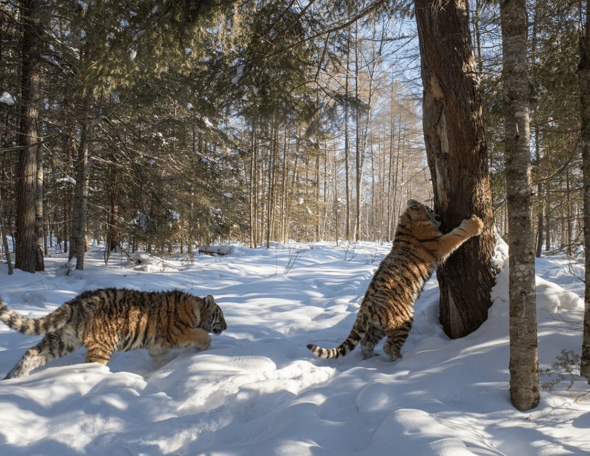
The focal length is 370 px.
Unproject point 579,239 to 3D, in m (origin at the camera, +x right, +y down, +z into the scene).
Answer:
(3.31, 0.13, 4.34)

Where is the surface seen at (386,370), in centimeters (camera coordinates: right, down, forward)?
(101, 157, 409)

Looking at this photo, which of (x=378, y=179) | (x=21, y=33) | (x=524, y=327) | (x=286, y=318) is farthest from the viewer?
(x=378, y=179)

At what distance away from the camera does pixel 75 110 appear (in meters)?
10.5

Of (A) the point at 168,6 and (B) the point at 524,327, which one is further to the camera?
(A) the point at 168,6

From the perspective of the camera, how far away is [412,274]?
15.7ft

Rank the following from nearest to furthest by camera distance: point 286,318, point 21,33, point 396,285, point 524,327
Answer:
point 524,327
point 396,285
point 286,318
point 21,33

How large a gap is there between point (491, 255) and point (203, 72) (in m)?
5.40

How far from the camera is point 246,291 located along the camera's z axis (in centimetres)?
878

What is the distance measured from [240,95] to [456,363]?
543 centimetres

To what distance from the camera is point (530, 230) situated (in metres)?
2.88

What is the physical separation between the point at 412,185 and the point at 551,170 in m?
38.6

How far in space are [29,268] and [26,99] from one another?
15.1ft

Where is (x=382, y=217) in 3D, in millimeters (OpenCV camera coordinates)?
(10499, -1213, 44812)

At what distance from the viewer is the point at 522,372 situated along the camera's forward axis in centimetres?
290

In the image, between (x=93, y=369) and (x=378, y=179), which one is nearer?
(x=93, y=369)

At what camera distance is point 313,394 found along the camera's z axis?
11.6 ft

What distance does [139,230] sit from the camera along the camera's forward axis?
40.4 ft

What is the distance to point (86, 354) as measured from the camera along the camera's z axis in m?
4.29

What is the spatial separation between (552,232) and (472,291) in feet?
65.8

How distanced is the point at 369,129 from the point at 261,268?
2127 cm

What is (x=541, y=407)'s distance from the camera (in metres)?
2.91

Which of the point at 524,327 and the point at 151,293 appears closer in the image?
the point at 524,327
